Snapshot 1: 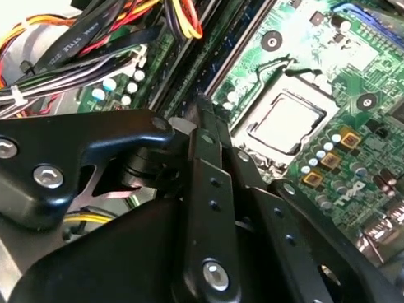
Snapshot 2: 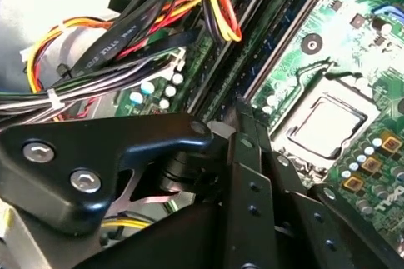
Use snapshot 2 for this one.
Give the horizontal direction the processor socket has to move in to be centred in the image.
left
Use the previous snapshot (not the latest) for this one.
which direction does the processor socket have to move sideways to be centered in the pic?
left
